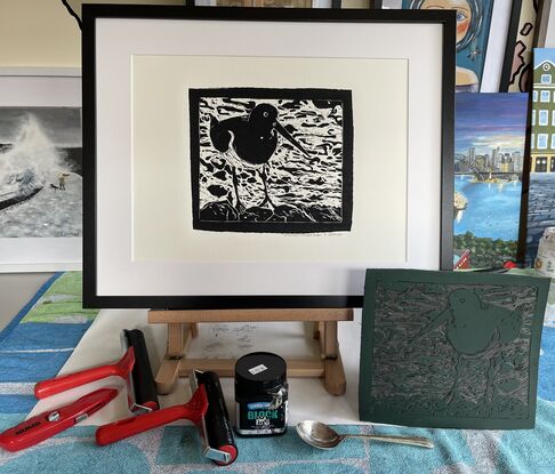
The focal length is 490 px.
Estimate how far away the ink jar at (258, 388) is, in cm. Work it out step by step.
Edges: (261, 351), (261, 436)
Real size across the line of sight ≈ 9.3 cm
Apparent size = 436 - 351 = 85 px
Distance from the camera = focal length · real size / apparent size = 490 · 9.3 / 85 = 53.6 cm
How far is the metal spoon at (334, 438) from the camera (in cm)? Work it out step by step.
Edges: (295, 428), (431, 448)
Real size across the line of sight ≈ 15.0 cm
Apparent size = √((431 - 295)² + (448 - 428)²) = 137 px
Distance from the camera = focal length · real size / apparent size = 490 · 15.0 / 137 = 53.6 cm
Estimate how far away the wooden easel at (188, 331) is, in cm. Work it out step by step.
Edges: (146, 319), (353, 319)
Real size across the line of sight ≈ 27.3 cm
Apparent size = 353 - 146 = 207 px
Distance from the camera = focal length · real size / apparent size = 490 · 27.3 / 207 = 64.6 cm
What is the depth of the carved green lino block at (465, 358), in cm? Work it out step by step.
Edges: (360, 348), (540, 348)
Real size across the line of sight ≈ 20.5 cm
Apparent size = 540 - 360 = 180 px
Distance from the camera = focal length · real size / apparent size = 490 · 20.5 / 180 = 55.8 cm
